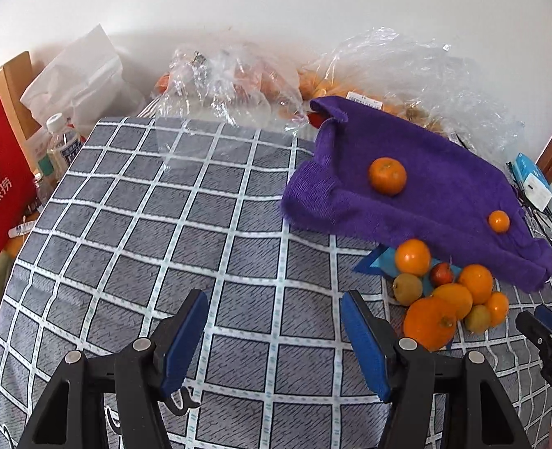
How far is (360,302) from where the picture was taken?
0.097 metres

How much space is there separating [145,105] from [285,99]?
1.053ft

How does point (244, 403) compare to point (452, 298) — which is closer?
point (244, 403)

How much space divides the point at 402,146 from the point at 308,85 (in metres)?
0.173

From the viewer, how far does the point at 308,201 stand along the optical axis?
7.64 inches

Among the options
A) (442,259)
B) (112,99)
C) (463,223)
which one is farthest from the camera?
(112,99)

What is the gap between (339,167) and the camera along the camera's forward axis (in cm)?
25.7

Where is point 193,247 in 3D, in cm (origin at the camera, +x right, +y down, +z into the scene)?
(-6.2, 1.8, 18.2)

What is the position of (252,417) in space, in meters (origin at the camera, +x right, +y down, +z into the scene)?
(-0.014, 0.112, 0.115)

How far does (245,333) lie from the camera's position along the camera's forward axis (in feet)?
0.488

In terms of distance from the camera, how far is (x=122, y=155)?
0.234m

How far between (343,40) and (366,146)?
228 millimetres

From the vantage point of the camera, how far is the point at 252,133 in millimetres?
271

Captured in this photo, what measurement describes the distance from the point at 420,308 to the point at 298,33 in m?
0.448

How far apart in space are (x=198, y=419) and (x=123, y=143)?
276mm

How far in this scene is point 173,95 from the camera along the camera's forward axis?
251 millimetres

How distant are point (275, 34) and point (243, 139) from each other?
26.4cm

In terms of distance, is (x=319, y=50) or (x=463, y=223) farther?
(x=319, y=50)

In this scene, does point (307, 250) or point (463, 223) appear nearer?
point (307, 250)

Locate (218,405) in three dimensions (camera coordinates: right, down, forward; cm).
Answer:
(-3.3, 10.5, 11.7)

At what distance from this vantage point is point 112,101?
343 millimetres

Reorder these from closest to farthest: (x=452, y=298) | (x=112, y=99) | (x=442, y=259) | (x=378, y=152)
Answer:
(x=452, y=298)
(x=442, y=259)
(x=378, y=152)
(x=112, y=99)

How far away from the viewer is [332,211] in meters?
0.193
